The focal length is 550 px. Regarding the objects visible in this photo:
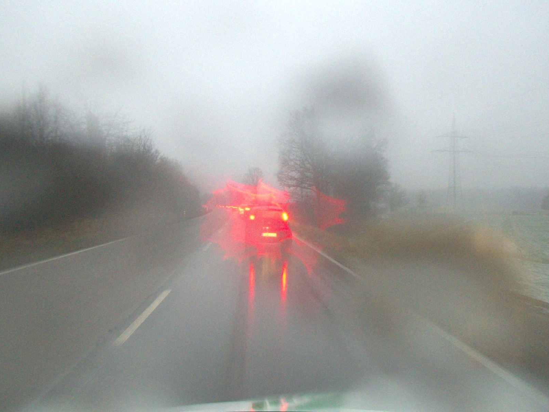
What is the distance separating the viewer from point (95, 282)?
10.6 meters

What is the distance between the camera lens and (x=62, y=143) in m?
32.0

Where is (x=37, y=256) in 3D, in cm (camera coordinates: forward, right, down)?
(1486, -638, 131)

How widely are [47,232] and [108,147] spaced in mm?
17346

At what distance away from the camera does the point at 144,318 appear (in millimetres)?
7422

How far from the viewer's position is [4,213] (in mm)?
23444

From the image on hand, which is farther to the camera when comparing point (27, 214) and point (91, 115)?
point (91, 115)

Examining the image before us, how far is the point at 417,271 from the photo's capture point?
13.8 m

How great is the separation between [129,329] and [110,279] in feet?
15.2

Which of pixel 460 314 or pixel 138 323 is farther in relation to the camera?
pixel 460 314

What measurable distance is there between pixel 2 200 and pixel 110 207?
56.6 ft

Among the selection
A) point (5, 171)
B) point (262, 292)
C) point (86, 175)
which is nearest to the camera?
point (262, 292)

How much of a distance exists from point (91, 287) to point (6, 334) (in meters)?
3.10

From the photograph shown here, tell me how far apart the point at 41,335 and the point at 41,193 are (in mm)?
21686

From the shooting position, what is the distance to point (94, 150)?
131 ft

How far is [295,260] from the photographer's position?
18602 millimetres

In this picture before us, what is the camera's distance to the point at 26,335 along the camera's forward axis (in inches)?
255

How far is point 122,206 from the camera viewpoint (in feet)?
134

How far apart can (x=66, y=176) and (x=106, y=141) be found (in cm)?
1129

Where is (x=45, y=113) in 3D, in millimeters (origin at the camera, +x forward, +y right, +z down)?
(31433, -13067, -5024)

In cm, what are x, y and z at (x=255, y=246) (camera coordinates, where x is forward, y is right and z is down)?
(1849, -64, 130)

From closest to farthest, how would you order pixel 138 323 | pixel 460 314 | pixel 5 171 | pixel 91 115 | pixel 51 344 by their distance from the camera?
pixel 51 344 → pixel 138 323 → pixel 460 314 → pixel 5 171 → pixel 91 115

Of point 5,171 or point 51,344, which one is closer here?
point 51,344
